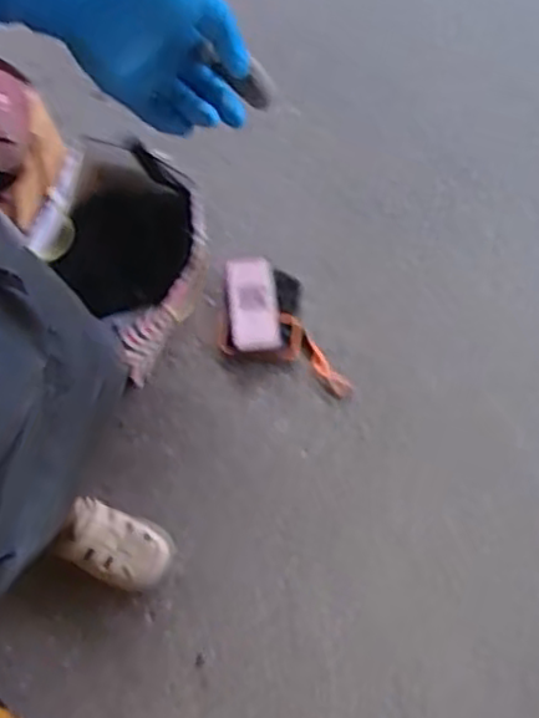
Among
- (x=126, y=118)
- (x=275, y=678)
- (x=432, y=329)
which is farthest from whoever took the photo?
(x=126, y=118)

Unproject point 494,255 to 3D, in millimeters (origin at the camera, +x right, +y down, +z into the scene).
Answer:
(407, -188, 1446)

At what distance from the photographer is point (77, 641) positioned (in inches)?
49.69

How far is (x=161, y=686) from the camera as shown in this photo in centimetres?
123.5

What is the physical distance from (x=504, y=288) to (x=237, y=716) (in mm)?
830

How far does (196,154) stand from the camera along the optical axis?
146.7 centimetres

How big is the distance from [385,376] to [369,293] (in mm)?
156

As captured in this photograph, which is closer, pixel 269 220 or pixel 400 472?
pixel 400 472

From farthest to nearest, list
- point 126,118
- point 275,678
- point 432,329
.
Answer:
point 126,118 → point 432,329 → point 275,678

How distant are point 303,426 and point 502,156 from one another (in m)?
0.67

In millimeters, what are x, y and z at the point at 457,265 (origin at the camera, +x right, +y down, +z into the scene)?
(336, -168, 1432)

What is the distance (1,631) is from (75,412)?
0.67 metres

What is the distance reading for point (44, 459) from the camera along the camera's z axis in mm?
733

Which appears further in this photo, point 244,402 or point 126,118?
point 126,118

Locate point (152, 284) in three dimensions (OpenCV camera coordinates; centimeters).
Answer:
(-19.8, -12.8, 136.6)

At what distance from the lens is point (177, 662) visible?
1242 mm

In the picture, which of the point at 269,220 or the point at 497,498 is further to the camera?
the point at 269,220

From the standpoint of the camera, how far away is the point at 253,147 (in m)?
1.49

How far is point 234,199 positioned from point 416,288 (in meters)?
0.36

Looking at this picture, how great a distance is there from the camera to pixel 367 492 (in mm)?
1302

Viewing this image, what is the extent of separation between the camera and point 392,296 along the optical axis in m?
1.40

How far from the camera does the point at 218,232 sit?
1.41 meters

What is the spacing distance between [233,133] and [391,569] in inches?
32.64
